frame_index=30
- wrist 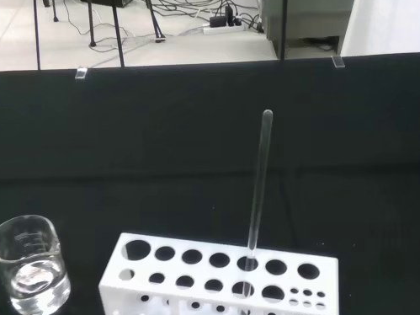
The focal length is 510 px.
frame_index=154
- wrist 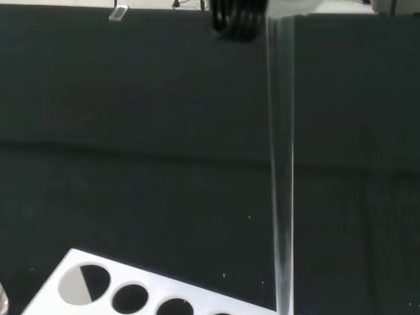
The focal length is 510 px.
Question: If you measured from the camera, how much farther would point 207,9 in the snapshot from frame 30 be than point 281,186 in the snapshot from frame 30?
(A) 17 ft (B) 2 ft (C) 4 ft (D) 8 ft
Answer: (D) 8 ft

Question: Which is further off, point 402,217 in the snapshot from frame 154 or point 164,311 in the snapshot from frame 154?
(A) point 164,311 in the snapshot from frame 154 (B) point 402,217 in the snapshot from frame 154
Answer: (B) point 402,217 in the snapshot from frame 154

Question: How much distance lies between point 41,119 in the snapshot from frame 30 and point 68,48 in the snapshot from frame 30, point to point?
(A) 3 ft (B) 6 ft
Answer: (B) 6 ft

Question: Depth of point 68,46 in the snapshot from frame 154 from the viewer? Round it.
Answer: 2 ft

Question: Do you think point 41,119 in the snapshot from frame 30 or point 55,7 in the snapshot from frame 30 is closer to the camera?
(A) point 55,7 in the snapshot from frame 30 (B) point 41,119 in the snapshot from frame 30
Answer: (B) point 41,119 in the snapshot from frame 30

